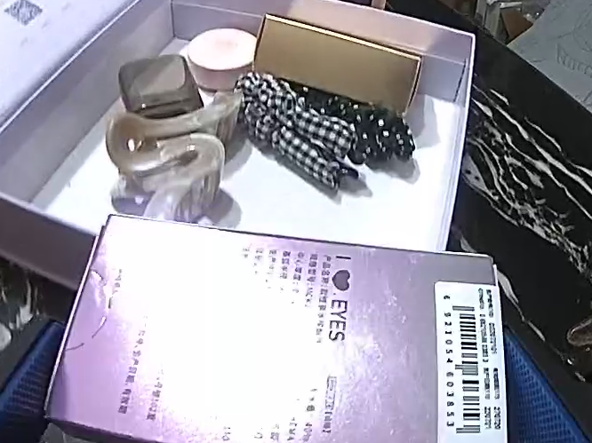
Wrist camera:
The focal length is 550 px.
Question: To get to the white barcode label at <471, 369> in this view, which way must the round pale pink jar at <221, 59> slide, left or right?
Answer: right

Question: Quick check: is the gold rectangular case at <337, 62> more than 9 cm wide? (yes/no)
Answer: no

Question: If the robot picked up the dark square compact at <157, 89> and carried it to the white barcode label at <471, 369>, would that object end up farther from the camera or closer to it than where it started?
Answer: closer

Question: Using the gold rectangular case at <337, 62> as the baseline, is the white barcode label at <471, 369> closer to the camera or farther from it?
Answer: closer

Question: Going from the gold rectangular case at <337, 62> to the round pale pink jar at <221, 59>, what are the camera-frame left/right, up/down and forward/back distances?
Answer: left by 7.2 cm, then up by 0.8 cm, then forward by 3.1 cm

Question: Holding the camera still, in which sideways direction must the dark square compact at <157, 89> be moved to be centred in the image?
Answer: right

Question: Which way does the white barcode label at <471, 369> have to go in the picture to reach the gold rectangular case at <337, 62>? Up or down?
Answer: up

